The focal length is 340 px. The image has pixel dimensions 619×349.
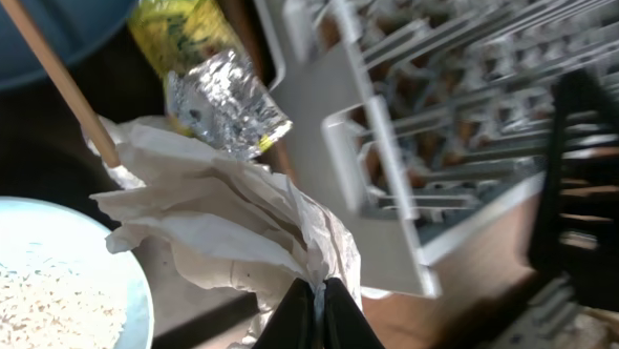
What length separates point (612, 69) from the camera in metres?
0.424

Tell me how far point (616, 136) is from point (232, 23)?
0.216 metres

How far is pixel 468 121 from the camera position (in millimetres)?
323

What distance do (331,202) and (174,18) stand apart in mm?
153

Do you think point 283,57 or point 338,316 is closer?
point 338,316

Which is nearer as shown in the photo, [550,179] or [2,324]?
[550,179]

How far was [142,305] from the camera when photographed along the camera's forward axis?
0.607 feet

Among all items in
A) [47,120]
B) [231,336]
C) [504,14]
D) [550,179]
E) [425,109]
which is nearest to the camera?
[550,179]

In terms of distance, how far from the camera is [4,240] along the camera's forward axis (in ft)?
0.558

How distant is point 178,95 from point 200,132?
0.023 metres

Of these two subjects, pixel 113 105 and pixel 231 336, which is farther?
pixel 231 336

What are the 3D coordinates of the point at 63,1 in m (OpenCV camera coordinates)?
(-0.134, -0.094, 0.185)

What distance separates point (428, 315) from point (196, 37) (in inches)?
11.67

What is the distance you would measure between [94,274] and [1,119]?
0.311 feet

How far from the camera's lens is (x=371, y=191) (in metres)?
0.203

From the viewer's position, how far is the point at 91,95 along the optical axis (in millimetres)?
198

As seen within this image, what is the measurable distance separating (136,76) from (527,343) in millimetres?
412

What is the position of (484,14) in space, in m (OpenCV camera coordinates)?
(0.177, -0.162, 0.341)

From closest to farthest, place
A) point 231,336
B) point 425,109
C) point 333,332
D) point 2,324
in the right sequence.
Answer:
point 333,332, point 2,324, point 231,336, point 425,109

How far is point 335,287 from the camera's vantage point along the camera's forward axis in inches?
3.30

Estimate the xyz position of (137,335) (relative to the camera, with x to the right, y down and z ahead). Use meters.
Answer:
(-0.091, 0.086, 0.181)

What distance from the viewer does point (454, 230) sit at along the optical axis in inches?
11.21

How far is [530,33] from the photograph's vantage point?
376mm
